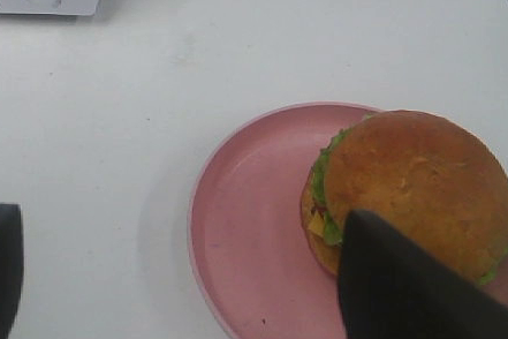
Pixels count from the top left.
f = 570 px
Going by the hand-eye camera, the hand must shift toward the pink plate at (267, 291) down.
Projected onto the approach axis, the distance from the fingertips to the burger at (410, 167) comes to 152 millimetres.
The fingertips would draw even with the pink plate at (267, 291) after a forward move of 179 millimetres.
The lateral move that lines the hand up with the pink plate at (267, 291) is 52 millimetres to the right.
